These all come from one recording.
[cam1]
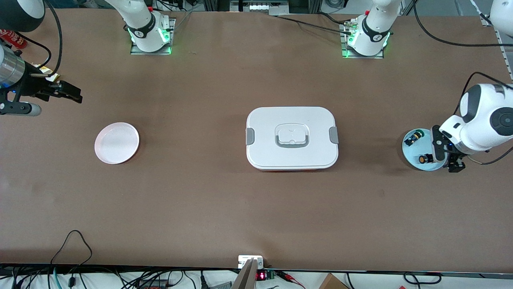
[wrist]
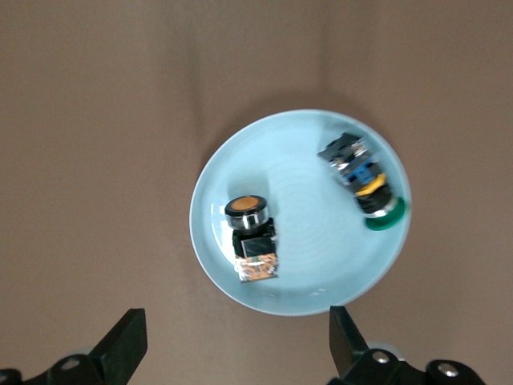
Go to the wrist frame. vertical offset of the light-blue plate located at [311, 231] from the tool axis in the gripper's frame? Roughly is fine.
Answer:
That's 18 mm up, gripper frame.
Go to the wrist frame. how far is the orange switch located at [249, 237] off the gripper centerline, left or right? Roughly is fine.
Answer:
My estimate is 3 mm to the right.
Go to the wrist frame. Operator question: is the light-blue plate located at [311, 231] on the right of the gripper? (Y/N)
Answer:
Y
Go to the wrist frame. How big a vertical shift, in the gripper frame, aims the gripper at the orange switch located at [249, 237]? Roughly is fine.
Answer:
Moving 22 mm up aligns it.
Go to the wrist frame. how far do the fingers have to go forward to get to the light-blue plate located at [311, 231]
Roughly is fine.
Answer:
About 124 mm, forward only.
